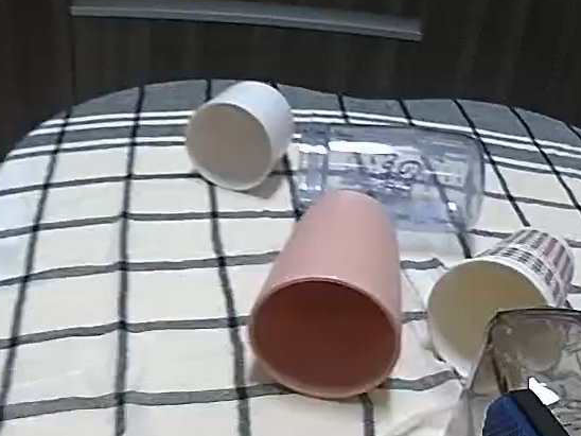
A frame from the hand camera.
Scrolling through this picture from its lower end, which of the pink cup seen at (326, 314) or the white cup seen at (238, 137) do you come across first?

The pink cup

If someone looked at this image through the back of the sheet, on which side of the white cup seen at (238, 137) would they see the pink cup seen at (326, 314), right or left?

Left

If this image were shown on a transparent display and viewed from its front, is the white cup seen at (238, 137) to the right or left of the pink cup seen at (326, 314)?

Left

